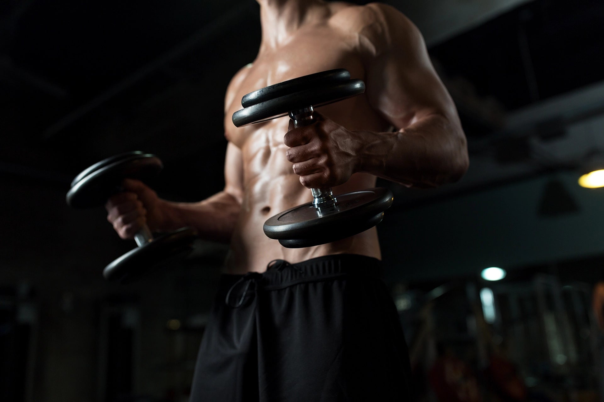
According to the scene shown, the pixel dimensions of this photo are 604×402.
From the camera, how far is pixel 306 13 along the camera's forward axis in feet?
3.84

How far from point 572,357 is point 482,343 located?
1261mm

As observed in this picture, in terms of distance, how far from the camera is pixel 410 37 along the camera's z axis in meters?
1.01

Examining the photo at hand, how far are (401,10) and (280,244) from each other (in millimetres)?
2053

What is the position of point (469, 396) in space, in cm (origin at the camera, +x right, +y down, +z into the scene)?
(166, 194, 443)

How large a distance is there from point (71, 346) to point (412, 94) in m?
5.25

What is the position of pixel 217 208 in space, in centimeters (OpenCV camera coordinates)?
(-23, 2, 120)

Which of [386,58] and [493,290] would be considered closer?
[386,58]

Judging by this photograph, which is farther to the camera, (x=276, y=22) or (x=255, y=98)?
(x=276, y=22)

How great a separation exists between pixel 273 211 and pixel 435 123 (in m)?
0.38

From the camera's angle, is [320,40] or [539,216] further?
[539,216]

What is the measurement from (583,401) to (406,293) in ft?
8.84

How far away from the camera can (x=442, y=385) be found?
14.3ft

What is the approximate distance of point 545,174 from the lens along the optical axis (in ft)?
20.8

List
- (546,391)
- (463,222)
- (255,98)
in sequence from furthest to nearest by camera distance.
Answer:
(463,222) → (546,391) → (255,98)

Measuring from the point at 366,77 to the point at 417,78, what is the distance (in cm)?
11

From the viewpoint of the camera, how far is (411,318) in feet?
17.8

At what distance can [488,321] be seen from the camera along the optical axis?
19.1ft

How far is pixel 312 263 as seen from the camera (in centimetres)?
88

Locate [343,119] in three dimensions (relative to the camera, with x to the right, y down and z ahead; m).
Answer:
(0.09, -0.18, 0.97)

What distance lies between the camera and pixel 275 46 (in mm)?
1179

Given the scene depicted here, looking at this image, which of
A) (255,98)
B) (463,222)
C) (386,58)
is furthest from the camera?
(463,222)

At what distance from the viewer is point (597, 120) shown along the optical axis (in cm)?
562
